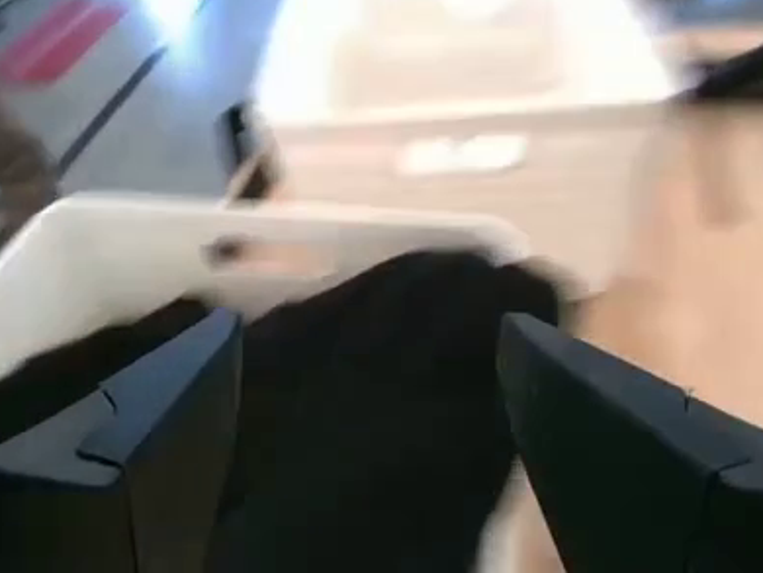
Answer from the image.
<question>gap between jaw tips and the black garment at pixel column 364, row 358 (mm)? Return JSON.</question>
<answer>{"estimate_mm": 224}</answer>
